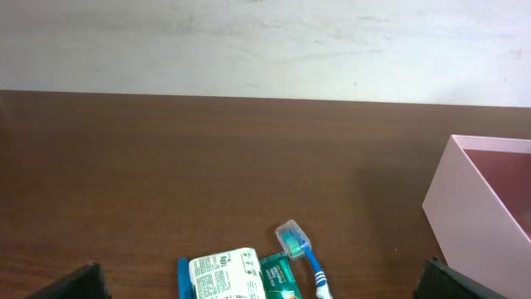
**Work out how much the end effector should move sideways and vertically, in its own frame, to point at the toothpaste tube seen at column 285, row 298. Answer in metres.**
right: 0.016 m and down: 0.130 m

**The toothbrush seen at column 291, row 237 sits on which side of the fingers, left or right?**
right

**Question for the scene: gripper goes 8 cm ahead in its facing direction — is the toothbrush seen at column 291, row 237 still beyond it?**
yes

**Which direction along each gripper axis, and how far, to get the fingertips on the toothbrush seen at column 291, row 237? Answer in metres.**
right: 0.025 m, down: 0.124 m and forward: 0.175 m

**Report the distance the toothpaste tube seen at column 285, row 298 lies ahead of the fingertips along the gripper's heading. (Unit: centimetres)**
10.7 cm

